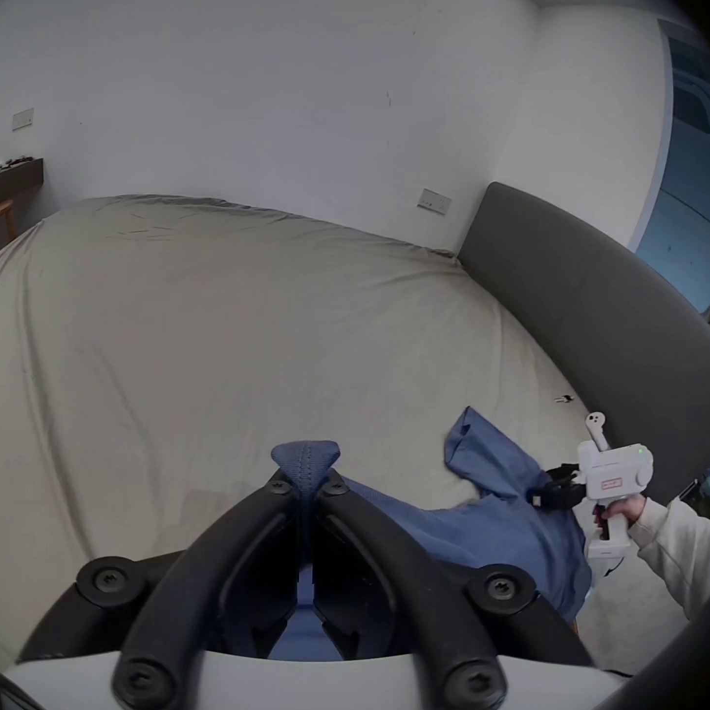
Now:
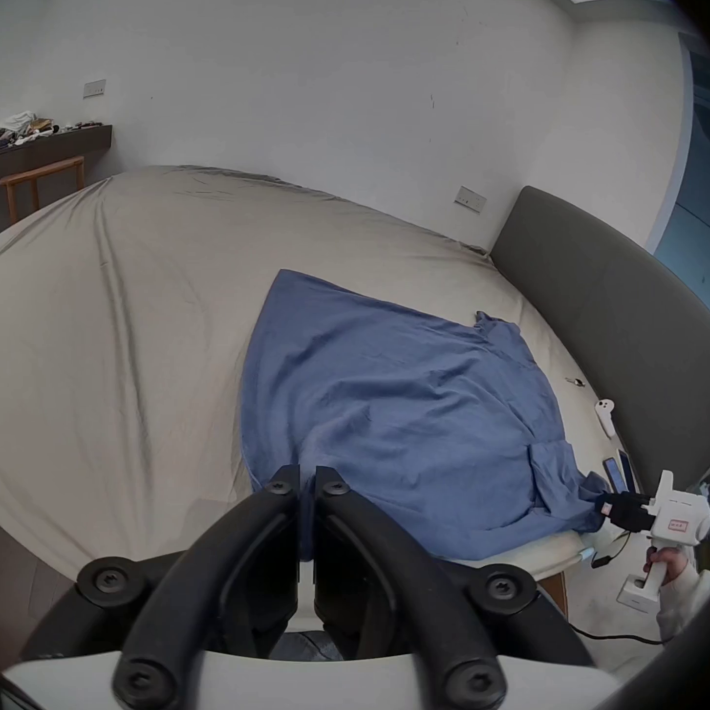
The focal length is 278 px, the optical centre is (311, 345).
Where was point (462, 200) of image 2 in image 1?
[425, 203]
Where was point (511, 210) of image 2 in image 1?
[479, 208]
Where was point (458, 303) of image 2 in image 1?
[436, 336]
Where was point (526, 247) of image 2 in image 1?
[497, 249]
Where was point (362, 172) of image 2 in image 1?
[315, 184]
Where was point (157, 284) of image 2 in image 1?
[83, 398]
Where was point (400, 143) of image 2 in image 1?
[355, 148]
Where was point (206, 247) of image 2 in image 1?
[137, 323]
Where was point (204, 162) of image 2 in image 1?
[141, 191]
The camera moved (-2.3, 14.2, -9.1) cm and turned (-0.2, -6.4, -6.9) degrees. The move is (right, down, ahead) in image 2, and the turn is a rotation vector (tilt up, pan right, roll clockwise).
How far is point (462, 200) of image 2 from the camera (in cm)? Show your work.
Match in image 1: (425, 203)
Lens distortion: too large to triangulate
Depth by eye ≈ 120.8 cm
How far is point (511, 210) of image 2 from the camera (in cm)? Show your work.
Match in image 1: (479, 208)
Lens distortion: too large to triangulate
Depth by eye ≈ 116.4 cm
